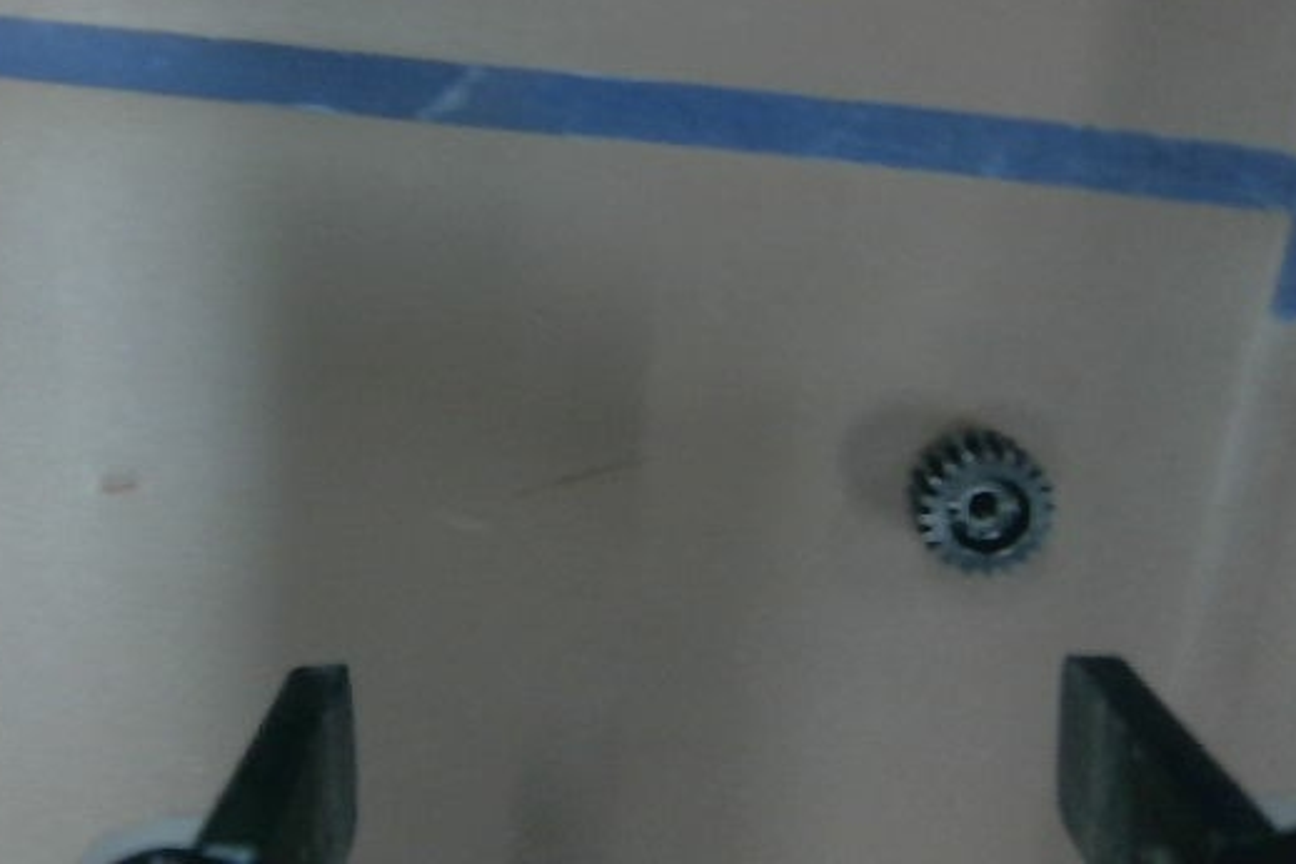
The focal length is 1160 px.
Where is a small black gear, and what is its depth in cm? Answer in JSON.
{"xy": [982, 495], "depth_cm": 19.0}
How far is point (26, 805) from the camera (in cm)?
21.5
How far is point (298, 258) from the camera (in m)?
0.193
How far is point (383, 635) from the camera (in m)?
0.205
